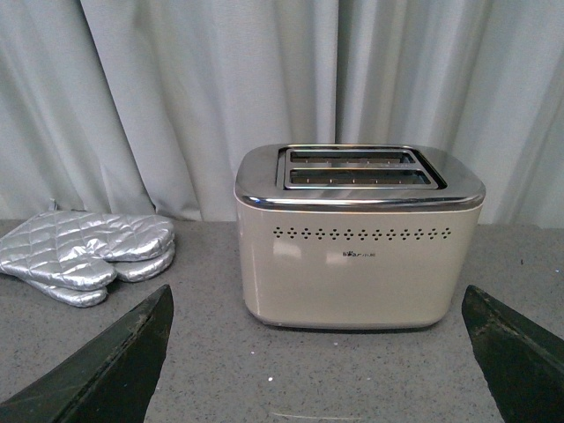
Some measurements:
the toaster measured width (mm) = 230
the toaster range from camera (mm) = 329
